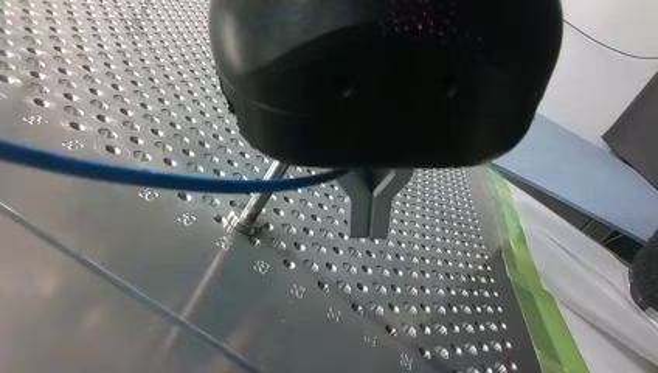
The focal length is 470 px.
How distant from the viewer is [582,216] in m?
0.87

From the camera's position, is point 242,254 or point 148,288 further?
point 242,254

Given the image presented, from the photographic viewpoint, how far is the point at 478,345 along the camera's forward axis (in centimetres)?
26.8

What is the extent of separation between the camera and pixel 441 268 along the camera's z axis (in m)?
0.33

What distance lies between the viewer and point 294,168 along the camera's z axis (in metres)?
0.33

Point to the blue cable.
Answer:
(155, 177)

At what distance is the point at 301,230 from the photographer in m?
0.26

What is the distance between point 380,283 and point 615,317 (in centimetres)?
38.4

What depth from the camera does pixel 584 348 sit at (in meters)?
0.36

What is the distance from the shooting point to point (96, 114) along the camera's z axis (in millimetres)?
243

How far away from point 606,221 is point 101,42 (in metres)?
0.83

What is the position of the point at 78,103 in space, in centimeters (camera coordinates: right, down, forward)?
(-13.0, -5.0, 24.1)

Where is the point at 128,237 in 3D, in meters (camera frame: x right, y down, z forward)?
(-0.080, 0.014, 0.184)

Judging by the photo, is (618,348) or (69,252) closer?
(69,252)

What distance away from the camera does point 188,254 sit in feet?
0.64

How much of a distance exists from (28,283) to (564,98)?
4.843 feet

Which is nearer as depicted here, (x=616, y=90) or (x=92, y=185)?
(x=92, y=185)

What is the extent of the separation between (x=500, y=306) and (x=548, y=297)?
0.10 metres
